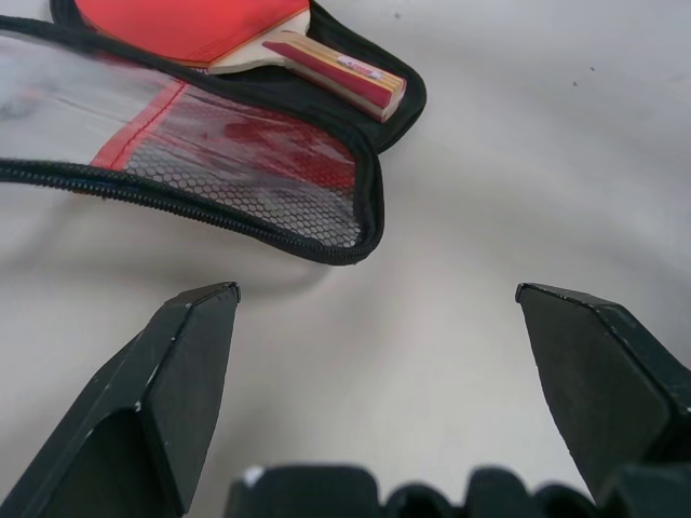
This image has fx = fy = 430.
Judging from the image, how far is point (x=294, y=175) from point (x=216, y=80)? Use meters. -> 0.060 m.
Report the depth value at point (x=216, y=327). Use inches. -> 3.4 in.
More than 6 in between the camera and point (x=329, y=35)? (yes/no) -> Yes.
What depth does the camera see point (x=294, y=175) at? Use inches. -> 7.4 in.
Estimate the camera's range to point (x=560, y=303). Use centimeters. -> 8.6 cm.
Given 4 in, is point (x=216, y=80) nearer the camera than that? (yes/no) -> No.
